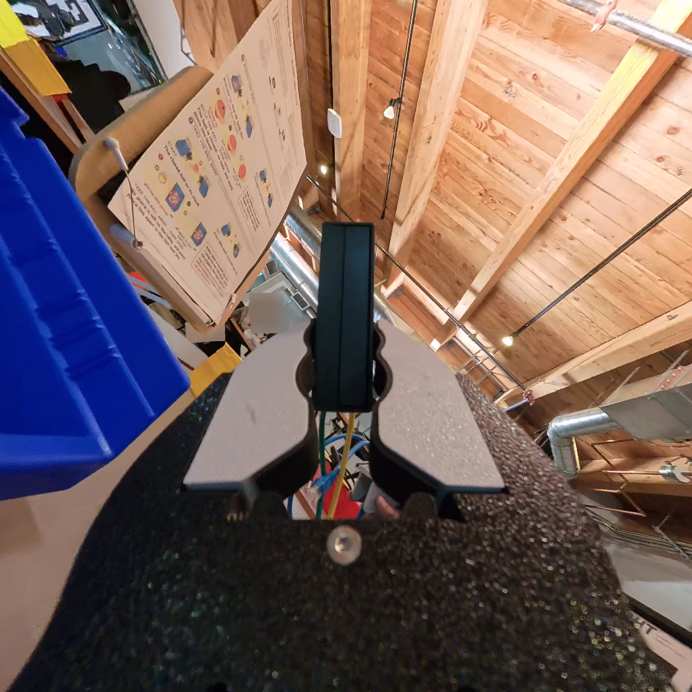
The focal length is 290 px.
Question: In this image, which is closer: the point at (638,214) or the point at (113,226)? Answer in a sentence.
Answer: Between the point at (638,214) and the point at (113,226), the lens is nearest to the point at (113,226).

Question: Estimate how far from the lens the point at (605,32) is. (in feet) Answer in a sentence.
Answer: Measured from the camera, the point at (605,32) is 6 feet away.

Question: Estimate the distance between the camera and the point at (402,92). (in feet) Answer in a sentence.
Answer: The depth of the point at (402,92) is 9 feet.

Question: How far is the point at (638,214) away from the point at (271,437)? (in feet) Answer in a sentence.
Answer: From the point at (638,214) to the point at (271,437) it is 10 feet.

